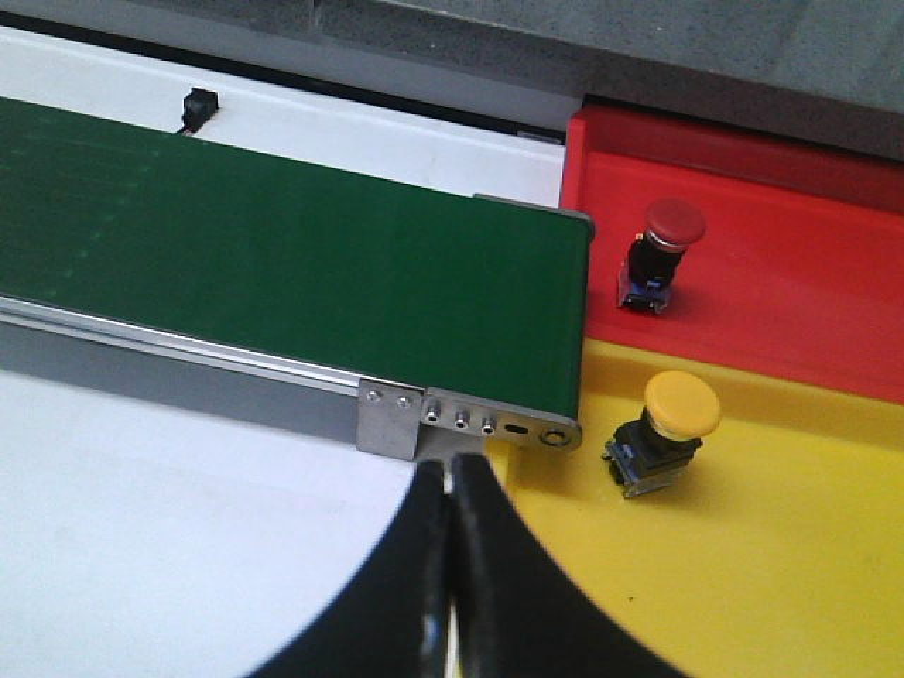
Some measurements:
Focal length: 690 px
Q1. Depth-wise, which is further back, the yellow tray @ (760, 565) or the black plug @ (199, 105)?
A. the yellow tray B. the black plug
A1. B.

